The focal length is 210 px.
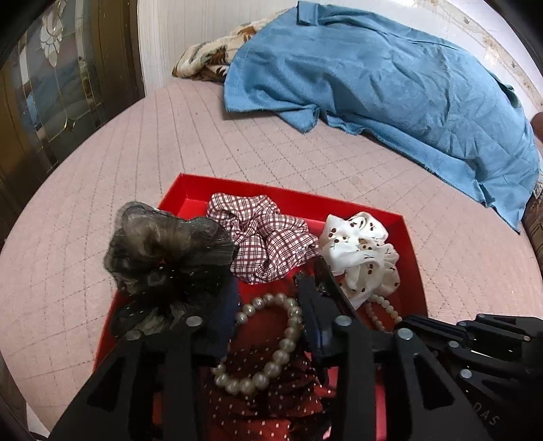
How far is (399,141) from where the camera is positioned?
36.2 centimetres

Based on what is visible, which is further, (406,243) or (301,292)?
(406,243)

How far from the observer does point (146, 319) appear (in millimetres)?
98

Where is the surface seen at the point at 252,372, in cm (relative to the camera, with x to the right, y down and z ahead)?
(-1.0, 8.3, 9.9)

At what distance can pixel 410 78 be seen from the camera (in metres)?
0.284

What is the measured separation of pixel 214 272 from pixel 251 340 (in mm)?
58

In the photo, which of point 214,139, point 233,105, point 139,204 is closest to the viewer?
point 139,204

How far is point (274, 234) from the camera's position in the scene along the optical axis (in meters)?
0.156

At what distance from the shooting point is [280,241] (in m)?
0.155

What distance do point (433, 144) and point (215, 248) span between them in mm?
507

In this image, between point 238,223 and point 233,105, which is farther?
point 233,105

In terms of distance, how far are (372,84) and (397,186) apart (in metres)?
0.223

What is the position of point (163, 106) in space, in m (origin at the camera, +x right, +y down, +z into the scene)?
(-0.243, -0.278, 0.374)

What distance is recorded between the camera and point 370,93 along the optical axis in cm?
32.1

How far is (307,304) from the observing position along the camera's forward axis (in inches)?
3.57

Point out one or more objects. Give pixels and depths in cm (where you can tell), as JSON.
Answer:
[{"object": "glazed wooden door", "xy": [51, 84]}, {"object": "pearl bracelet", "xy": [271, 356]}, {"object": "pink quilted bed", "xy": [135, 169], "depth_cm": 24.4}, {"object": "blue cloth", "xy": [390, 84], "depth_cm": 29.9}, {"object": "black gauze scrunchie", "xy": [163, 251], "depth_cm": 11.0}, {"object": "red tray", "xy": [183, 189], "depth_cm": 19.8}]

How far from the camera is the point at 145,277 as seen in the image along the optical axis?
10.5 centimetres

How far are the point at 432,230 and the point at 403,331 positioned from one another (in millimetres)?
248
